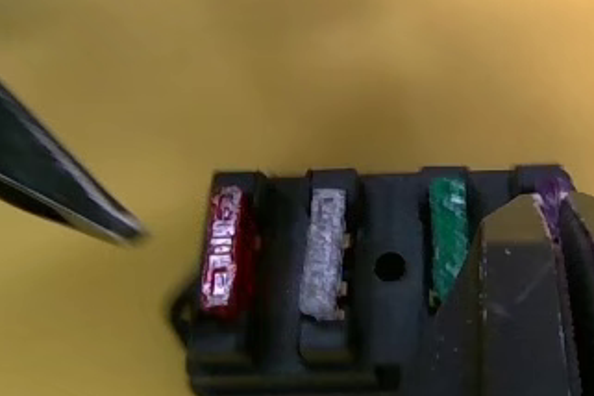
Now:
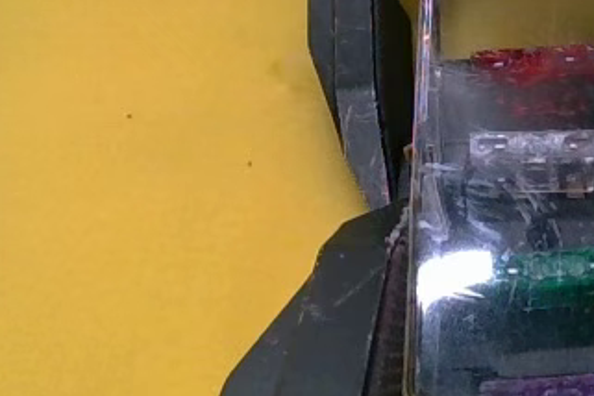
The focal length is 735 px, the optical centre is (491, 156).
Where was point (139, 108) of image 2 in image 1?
out of view
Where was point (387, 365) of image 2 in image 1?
on the gripper
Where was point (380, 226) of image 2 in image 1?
on the gripper
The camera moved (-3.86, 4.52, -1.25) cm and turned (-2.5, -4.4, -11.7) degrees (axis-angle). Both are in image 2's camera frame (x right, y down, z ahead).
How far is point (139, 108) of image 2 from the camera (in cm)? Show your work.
Match in image 1: out of view, so can't triangulate
Estimated depth ≈ 14.2 cm
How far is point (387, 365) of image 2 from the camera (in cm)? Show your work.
Match in image 1: it moves with the camera, so can't triangulate
Estimated depth ≈ 6.9 cm
